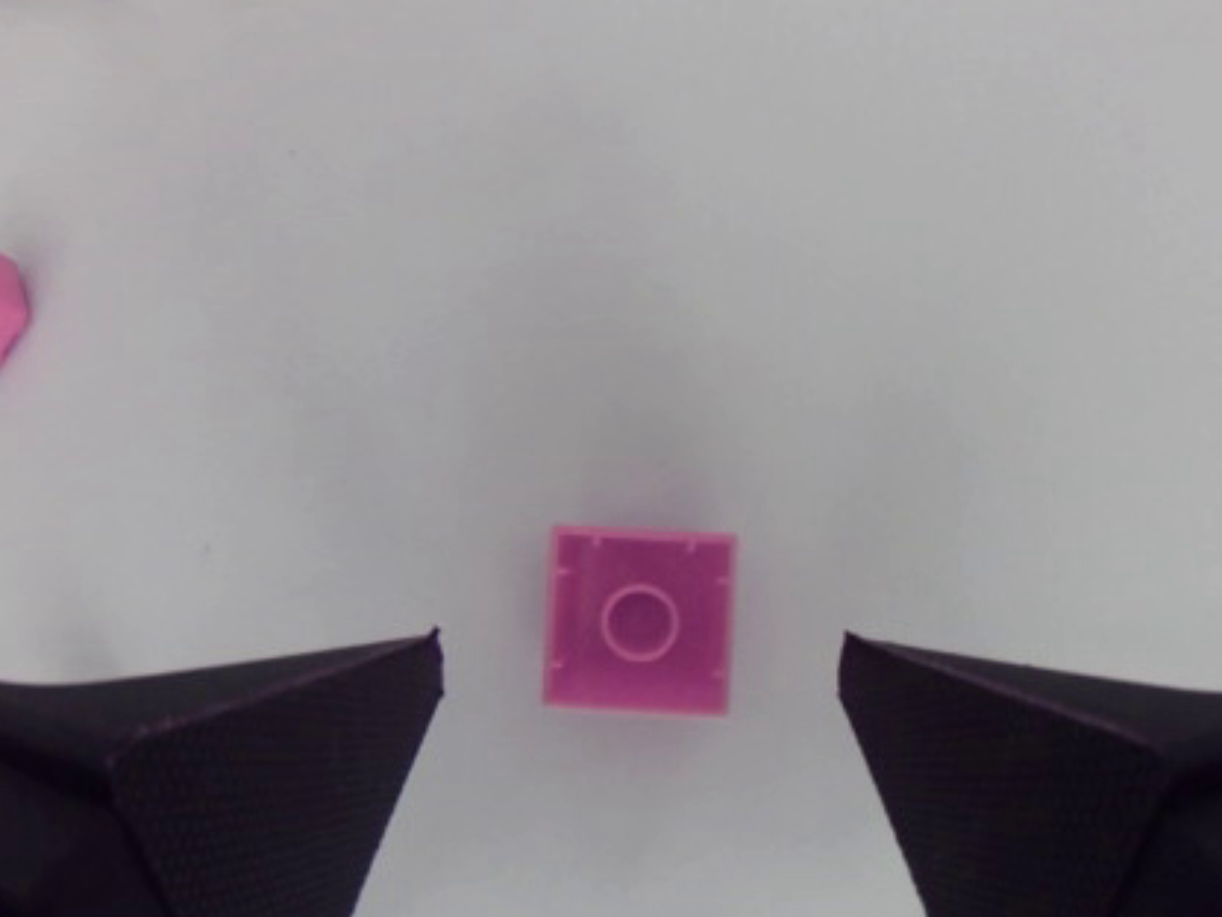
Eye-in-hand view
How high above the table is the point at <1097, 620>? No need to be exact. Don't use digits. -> zero centimetres
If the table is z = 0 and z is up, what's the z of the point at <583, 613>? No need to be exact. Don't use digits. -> two centimetres
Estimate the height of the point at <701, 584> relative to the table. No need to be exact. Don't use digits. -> two centimetres
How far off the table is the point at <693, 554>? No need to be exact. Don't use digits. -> two centimetres
